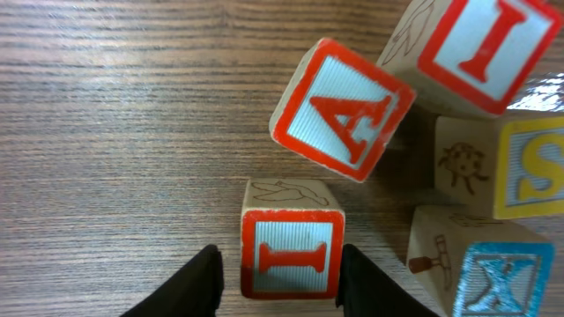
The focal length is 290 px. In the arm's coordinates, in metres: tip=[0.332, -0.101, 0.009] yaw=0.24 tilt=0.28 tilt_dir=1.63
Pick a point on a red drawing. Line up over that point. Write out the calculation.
Red drawing: pixel (270, 258)
Going straight down, the gripper lands at: (279, 260)
Error right in the picture: about -0.003 m
Error up in the picture: about 0.007 m
Picture right, in the arm's axes = (cos(yaw), sin(yaw)) = (cos(0.24), sin(0.24)) = (0.971, 0.238)
Picture up, in the arm's axes = (-sin(yaw), cos(yaw)) = (-0.238, 0.971)
Move = error right * picture right + error up * picture up = -0.003 * (0.971, 0.238) + 0.007 * (-0.238, 0.971) = (-0.005, 0.006) m
Goal = tip + move = (0.332, -0.101) + (-0.005, 0.006) = (0.327, -0.095) m
Distance to move = sqrt((-0.005)^2 + 0.006^2) = 0.008 m
Lined up before moving (within 0.02 m)? 0.008 < 0.02, so yes
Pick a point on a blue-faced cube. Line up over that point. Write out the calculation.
Blue-faced cube: pixel (480, 259)
Going straight down, the gripper lands at: (279, 260)
Error right in the picture: about 0.061 m
Error up in the picture: about 0.005 m
Picture right, in the arm's axes = (cos(yaw), sin(yaw)) = (cos(0.24), sin(0.24)) = (0.971, 0.238)
Picture up, in the arm's axes = (-sin(yaw), cos(yaw)) = (-0.238, 0.971)
Move = error right * picture right + error up * picture up = 0.061 * (0.971, 0.238) + 0.005 * (-0.238, 0.971) = (0.058, 0.019) m
Goal = tip + move = (0.332, -0.101) + (0.058, 0.019) = (0.390, -0.082) m
Distance to move = sqrt(0.058^2 + 0.019^2) = 0.061 m
Lined up before moving (within 0.02 m)? 0.061 >= 0.02, so no
